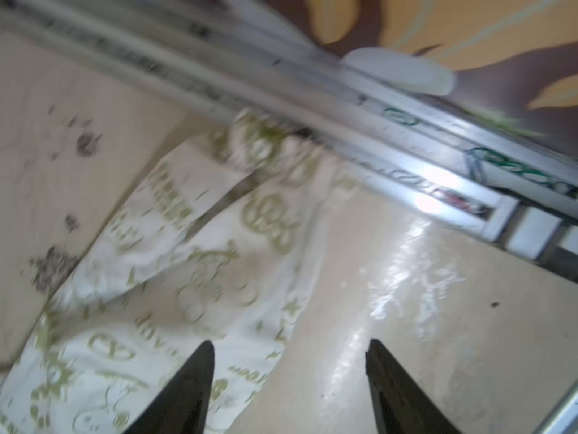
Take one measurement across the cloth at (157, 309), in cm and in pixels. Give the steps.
Physical size ~ 16.9 cm
Edge pixels: (90, 249), (253, 397)
Apparent size = sqrt((253 - 90)**2 + (397 - 249)**2) = 220 px
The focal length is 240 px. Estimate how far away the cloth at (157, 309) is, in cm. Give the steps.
Distance = focal length * physical size / apparent size = 240 * 16.9 / 220 = 18.4 cm
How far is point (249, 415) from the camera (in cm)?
20.5
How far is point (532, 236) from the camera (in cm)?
16.0
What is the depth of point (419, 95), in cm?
16.3
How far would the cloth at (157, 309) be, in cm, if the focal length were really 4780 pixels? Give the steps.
Distance = focal length * physical size / apparent size = 4780 * 16.9 / 220 = 367.2 cm
